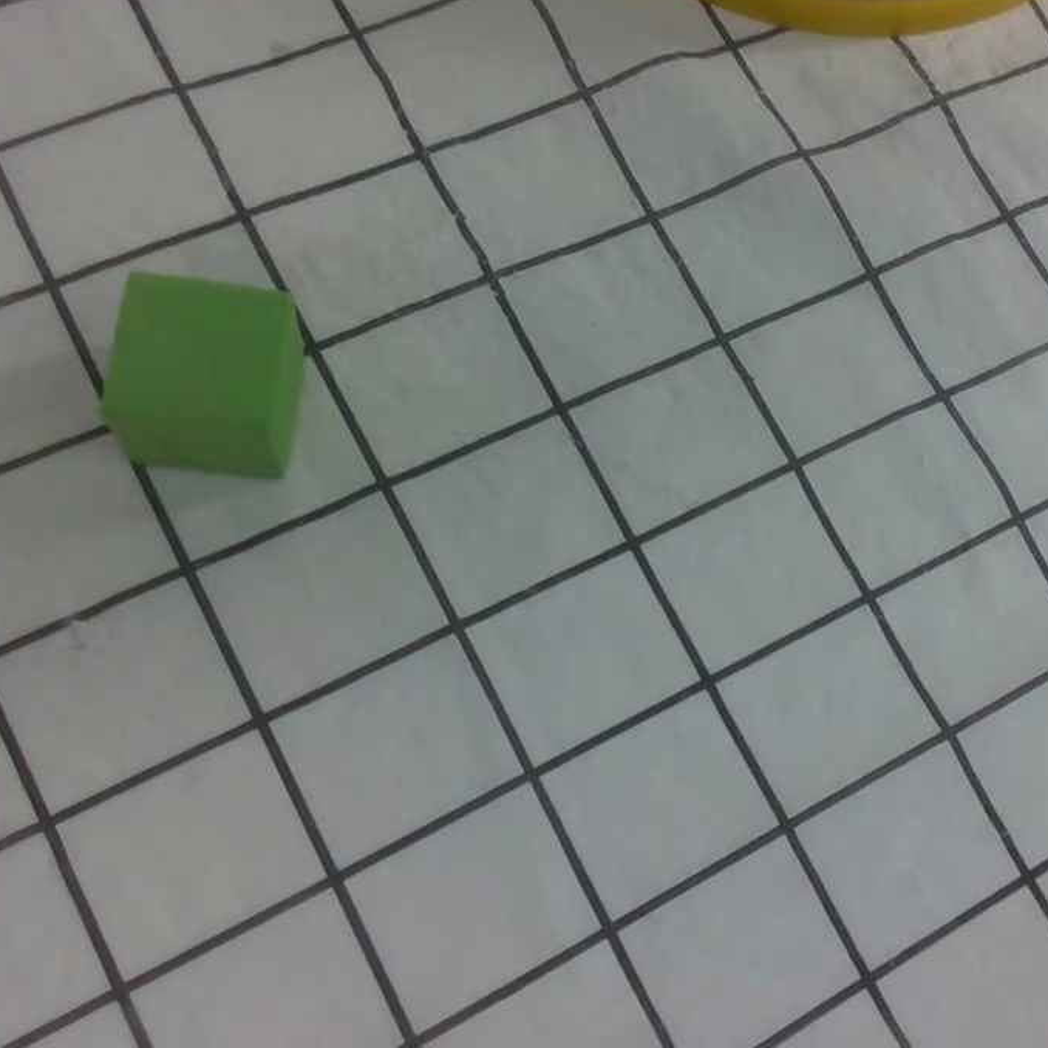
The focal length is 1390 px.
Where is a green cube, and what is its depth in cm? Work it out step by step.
Position in the image: (204, 381)
Opposite edges: (192, 467), (216, 284)
Size in the image = √((216 - 192)² + (467 - 284)²) = 185 px
True size ≈ 4.5 cm
Distance from the camera = focal length × true size / size in the image = 1390 × 4.5 / 185 = 33.8 cm
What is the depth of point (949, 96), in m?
0.432
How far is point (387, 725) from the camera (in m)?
0.335
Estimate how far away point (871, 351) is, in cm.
39.6
